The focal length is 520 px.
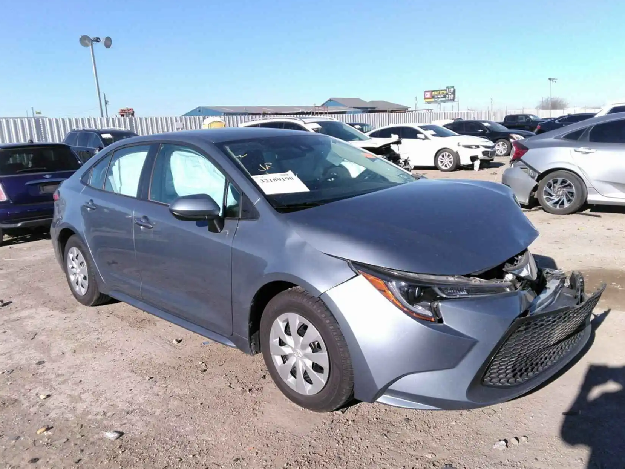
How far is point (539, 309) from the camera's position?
9.35 feet

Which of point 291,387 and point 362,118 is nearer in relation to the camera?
point 291,387

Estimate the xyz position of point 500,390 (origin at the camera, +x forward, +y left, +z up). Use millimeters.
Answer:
(2646, -961, -797)

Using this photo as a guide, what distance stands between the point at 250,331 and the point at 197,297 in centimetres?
54

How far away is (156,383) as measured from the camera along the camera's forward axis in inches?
139

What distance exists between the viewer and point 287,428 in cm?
294

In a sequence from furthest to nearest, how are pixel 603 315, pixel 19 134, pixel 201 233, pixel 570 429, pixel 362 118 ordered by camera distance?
pixel 362 118 → pixel 19 134 → pixel 603 315 → pixel 201 233 → pixel 570 429

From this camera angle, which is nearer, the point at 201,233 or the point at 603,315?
the point at 201,233

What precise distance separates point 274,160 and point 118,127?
68.6 feet

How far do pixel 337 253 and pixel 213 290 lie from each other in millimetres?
1049

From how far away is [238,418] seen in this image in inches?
121

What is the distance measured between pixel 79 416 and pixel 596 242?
19.2 ft

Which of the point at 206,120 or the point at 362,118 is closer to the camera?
the point at 206,120

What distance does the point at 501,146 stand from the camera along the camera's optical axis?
67.5ft

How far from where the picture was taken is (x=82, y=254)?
15.9 ft

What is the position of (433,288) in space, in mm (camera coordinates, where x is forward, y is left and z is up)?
(2635, -614, -276)

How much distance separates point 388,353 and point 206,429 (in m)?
1.19

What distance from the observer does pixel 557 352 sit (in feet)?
9.98

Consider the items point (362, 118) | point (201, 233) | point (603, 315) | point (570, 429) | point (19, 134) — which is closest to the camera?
point (570, 429)

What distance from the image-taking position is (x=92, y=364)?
389 cm

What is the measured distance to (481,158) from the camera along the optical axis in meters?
15.8

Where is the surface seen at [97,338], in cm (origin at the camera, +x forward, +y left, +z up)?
(434, 181, -87)

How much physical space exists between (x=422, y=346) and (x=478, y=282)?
1.57ft
